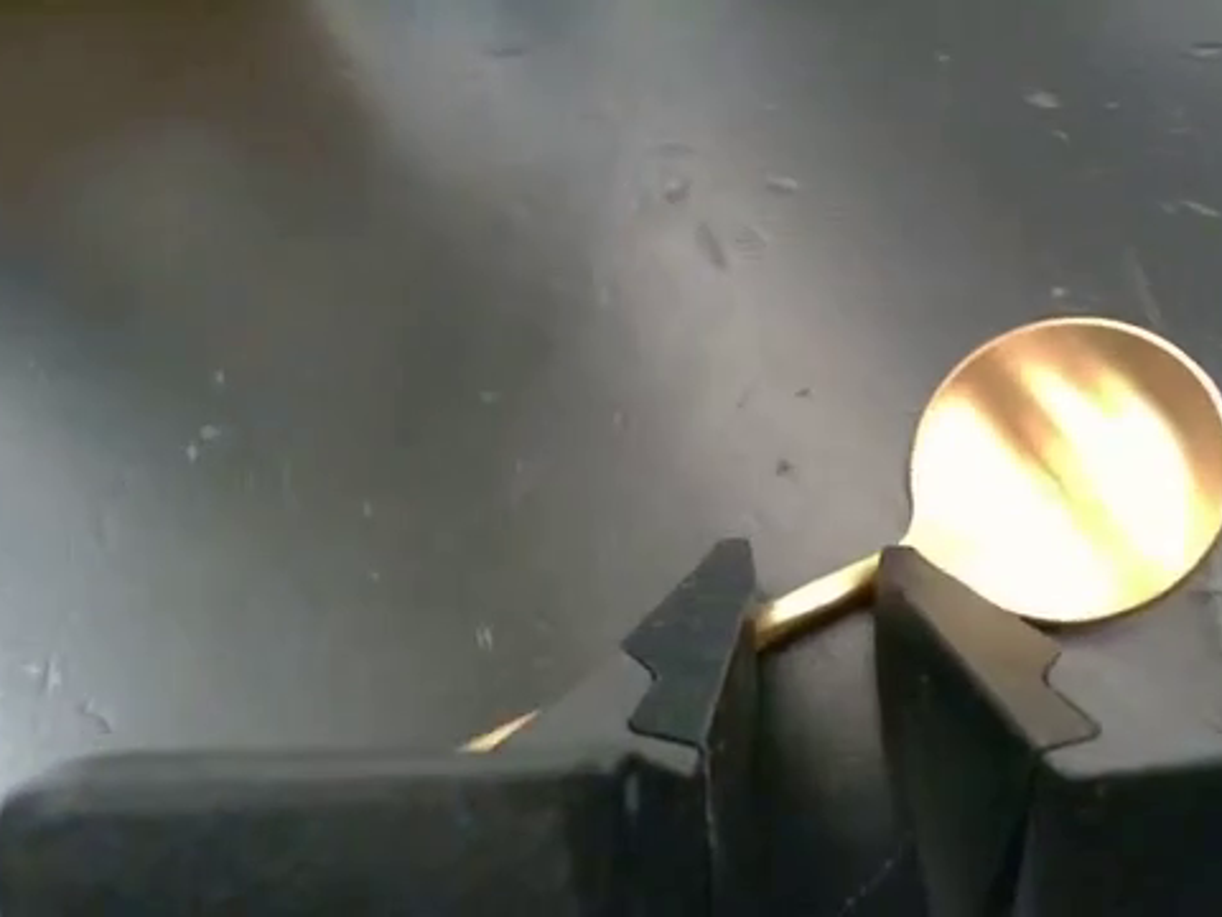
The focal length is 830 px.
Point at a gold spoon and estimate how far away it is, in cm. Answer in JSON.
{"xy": [1078, 444], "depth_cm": 10.9}
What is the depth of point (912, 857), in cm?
9.6
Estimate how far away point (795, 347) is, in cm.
12.0
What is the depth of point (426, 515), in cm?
11.9
